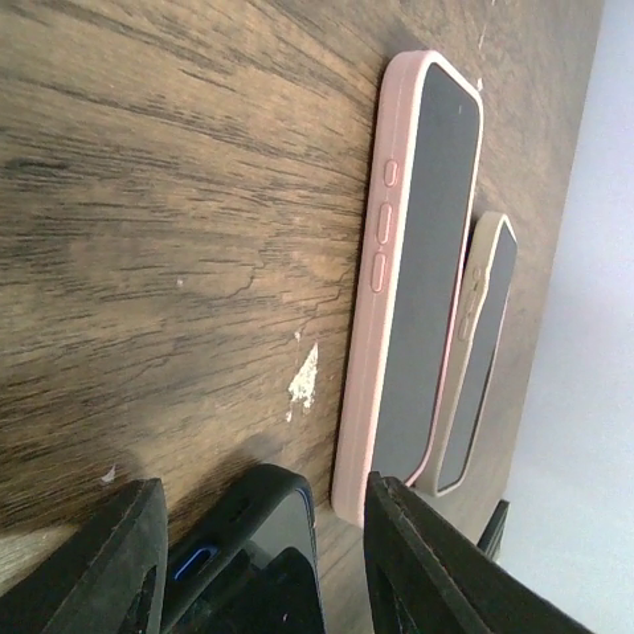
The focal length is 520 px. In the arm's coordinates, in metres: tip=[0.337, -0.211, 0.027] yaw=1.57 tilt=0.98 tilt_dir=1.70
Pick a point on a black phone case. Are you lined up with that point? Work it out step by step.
Black phone case: at (246, 504)
Where the gripper would land, going straight down: (183, 474)
Error right in the image ≈ 0.014 m
Error up in the image ≈ -0.014 m
Image right, in the arm's axes = (cos(yaw), sin(yaw)) = (cos(1.57), sin(1.57)) = (0.001, 1.000)
Image up, in the arm's axes = (-sin(yaw), cos(yaw)) = (-1.000, 0.001)
Move = error right × image right + error up × image up = 0.014 × (0.001, 1.000) + (-0.014) × (-1.000, 0.001) = (0.014, 0.014) m
New position = tip + move = (0.337, -0.211) + (0.014, 0.014) = (0.351, -0.197) m
Length of the move = √(0.014² + 0.014²) = 0.01980 m
Lined up (within 0.02 m)? 0.01980 < 0.02, so yes
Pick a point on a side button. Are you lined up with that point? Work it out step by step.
Side button: at (379, 269)
Where the gripper would land, going straight down: (183, 474)
Error right in the image ≈ 0.076 m
Error up in the image ≈ 0.028 m
Image right, in the arm's axes = (cos(yaw), sin(yaw)) = (cos(1.57), sin(1.57)) = (0.001, 1.000)
Image up, in the arm's axes = (-sin(yaw), cos(yaw)) = (-1.000, 0.001)
Move = error right × image right + error up × image up = 0.076 × (0.001, 1.000) + 0.028 × (-1.000, 0.001) = (-0.028, 0.076) m
New position = tip + move = (0.337, -0.211) + (-0.028, 0.076) = (0.309, -0.135) m
Length of the move = √((-0.028)² + 0.076²) = 0.081 m
Lined up (within 0.02 m)? 0.081 ≥ 0.02, so no
